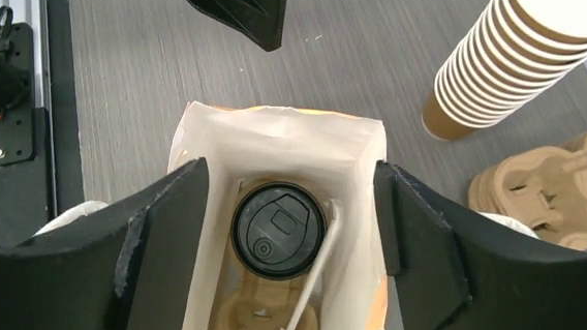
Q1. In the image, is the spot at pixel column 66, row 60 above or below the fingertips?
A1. above

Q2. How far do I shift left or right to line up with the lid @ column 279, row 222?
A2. left by 0.016 m

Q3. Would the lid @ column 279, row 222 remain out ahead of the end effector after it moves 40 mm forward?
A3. yes

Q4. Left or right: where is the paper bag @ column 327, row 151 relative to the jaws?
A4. right

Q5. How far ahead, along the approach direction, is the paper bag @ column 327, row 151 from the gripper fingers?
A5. 0.089 m

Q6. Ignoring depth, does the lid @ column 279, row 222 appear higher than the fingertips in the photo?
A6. no

